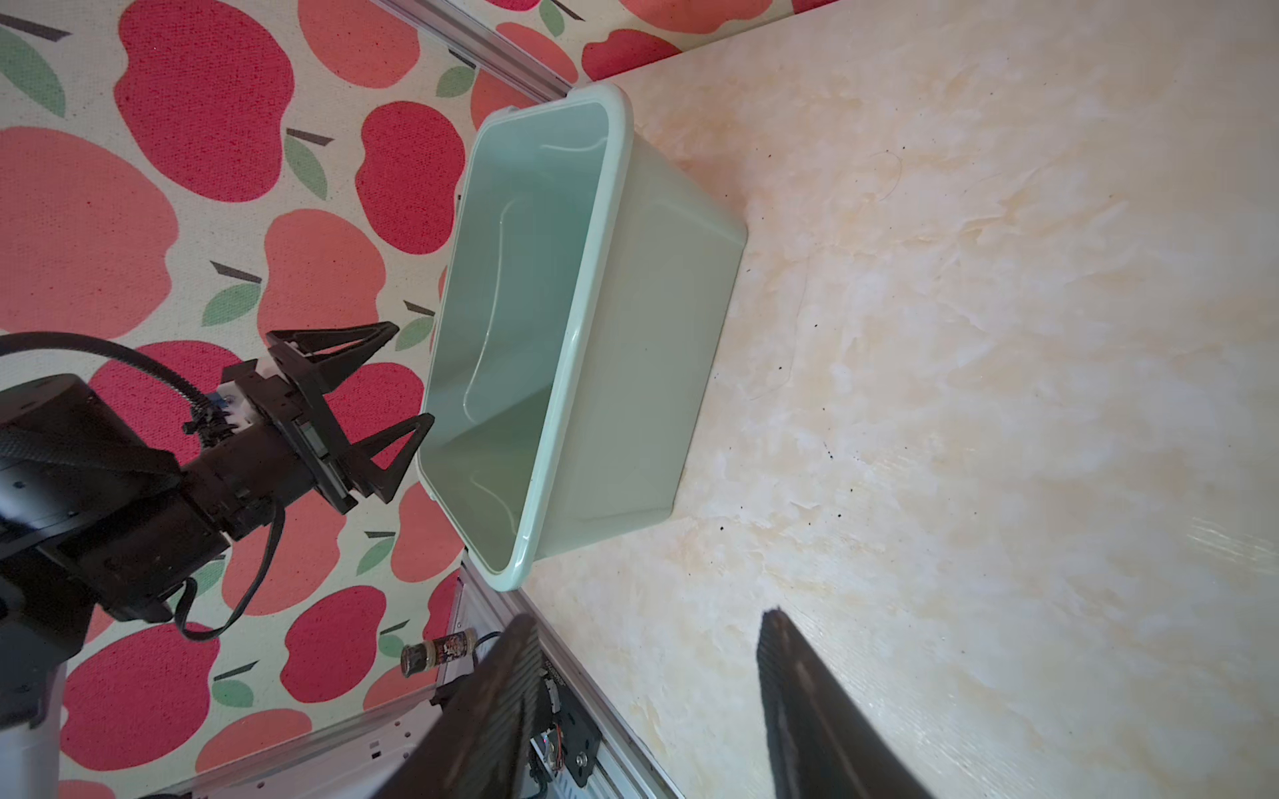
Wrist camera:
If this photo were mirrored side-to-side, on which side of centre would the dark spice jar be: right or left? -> right
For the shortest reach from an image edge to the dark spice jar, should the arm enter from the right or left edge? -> left
